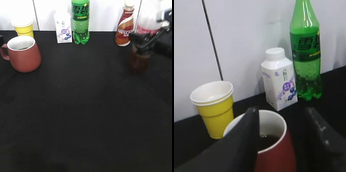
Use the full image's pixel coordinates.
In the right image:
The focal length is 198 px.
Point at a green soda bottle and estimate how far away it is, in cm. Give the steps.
Pixel: (306, 46)
Opposite edges: (290, 43), (320, 41)
Apparent size = sqrt((320 - 290)**2 + (43 - 41)**2) = 30 px
Physical size ~ 5.8 cm
Distance from the camera = focal length * physical size / apparent size = 198 * 5.8 / 30 = 38.3 cm
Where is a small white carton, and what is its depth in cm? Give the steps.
Pixel: (279, 79)
Opposite edges: (273, 48), (284, 108)
Apparent size = sqrt((284 - 273)**2 + (108 - 48)**2) = 61 px
Physical size ~ 12.5 cm
Distance from the camera = focal length * physical size / apparent size = 198 * 12.5 / 61 = 40.6 cm
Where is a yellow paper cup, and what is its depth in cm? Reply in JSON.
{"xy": [214, 108], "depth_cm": 32.2}
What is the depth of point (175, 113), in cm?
40.5
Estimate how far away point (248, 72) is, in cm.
44.9
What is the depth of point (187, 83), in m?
0.400
